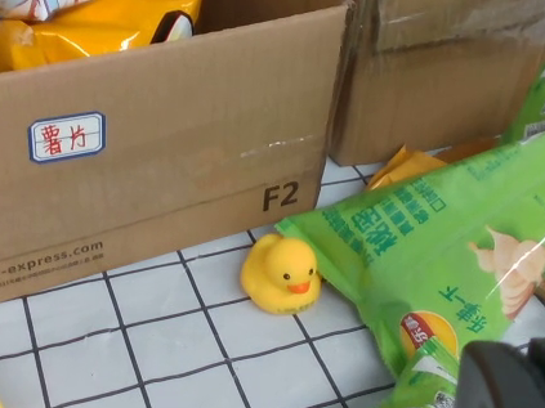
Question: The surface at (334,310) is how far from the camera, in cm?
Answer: 45.6 centimetres.

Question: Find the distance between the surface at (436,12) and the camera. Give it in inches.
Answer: Roughly 19.3 inches.

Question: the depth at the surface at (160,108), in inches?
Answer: Depth: 15.5 inches.

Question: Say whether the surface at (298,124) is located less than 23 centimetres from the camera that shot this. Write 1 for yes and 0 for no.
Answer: 0

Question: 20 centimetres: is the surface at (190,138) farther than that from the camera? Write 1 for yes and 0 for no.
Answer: 1

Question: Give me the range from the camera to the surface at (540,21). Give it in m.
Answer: 0.540 metres.

